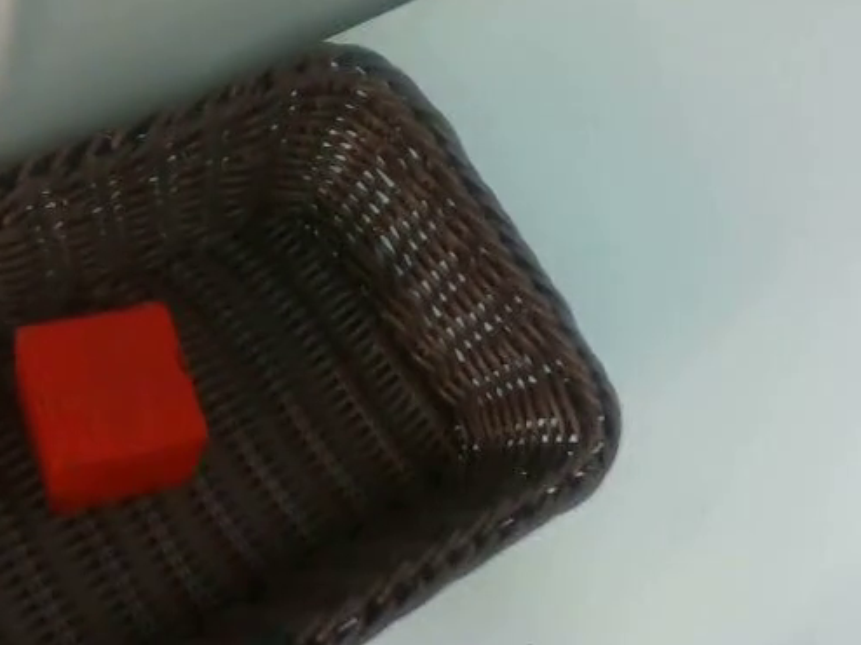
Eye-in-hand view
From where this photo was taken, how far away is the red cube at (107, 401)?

Close to 33.0 cm.

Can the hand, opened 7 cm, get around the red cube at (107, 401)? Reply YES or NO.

YES.

